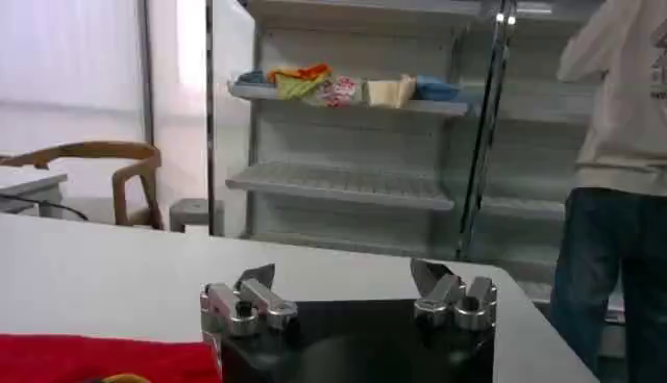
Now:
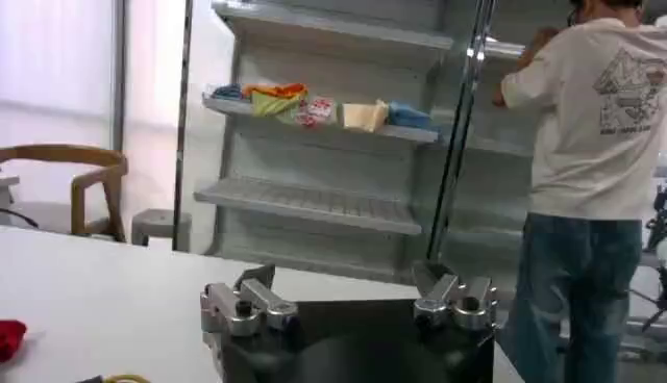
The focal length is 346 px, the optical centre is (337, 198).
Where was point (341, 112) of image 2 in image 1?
[366, 90]
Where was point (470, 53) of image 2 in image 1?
[500, 18]
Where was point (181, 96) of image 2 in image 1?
[208, 85]
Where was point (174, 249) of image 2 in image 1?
[211, 233]
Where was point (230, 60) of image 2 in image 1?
[252, 46]
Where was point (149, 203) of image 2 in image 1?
[184, 192]
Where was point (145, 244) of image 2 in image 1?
[182, 230]
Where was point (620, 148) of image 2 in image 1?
out of view
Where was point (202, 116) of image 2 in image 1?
[228, 103]
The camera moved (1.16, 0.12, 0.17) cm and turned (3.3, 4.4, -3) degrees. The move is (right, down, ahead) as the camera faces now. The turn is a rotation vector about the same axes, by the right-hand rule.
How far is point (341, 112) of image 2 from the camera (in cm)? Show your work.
In image 1: (366, 90)
Lens distortion: small
With the camera's turn undone = (366, 90) rotated by (-3.3, -4.4, 3) degrees = (344, 113)
Disparity in x = 344 - 341 = 3 px, too small to triangulate
Estimated depth ≈ 128.1 cm
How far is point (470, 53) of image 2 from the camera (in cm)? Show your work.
In image 1: (500, 18)
Lens distortion: small
With the camera's turn undone = (500, 18) rotated by (-3.3, -4.4, 3) degrees = (473, 55)
Disparity in x = 473 - 470 = 3 px, too small to triangulate
Estimated depth ≈ 111.0 cm
